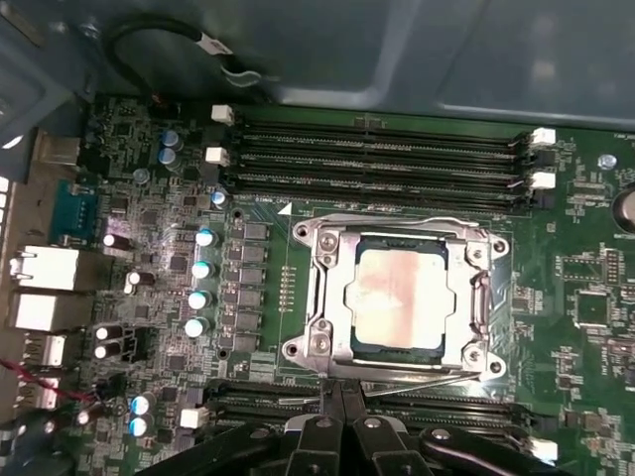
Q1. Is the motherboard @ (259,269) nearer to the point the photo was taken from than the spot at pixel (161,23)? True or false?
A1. false

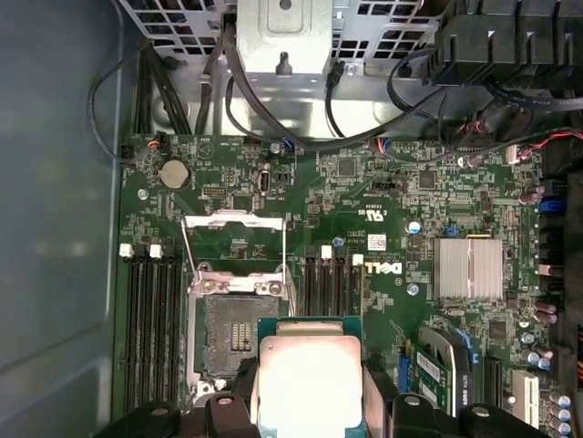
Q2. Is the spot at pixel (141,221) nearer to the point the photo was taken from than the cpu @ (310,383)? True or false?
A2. false

